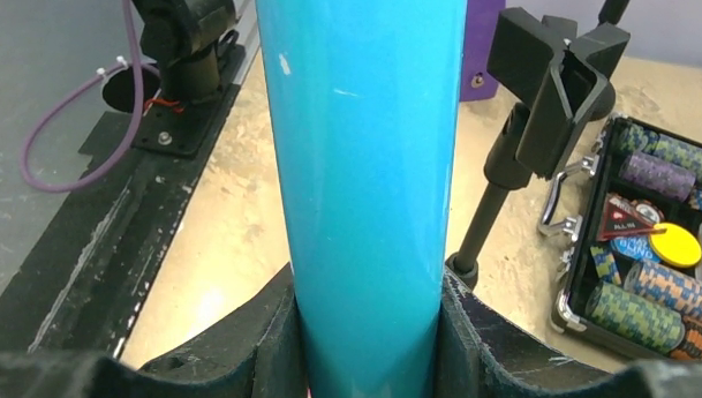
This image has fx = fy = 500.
Query: Find the distance between the spot at pixel [243, 53] and the camera. Reply in plain English.
Result: Maybe 25.6 inches.
Query: The spot at pixel [114, 104] is how far from the camera? Reply in plain English.
Result: I'd say 22.7 inches.
Query: So is the spot at pixel [50, 340] further from the camera than 20 inches, would you say? Return a boolean.
Result: false
Query: Figure out whether the spot at pixel [351, 263] or the spot at pixel [623, 261] is nearer the camera. Reply in plain English.
Result: The closer one is the spot at pixel [351, 263].
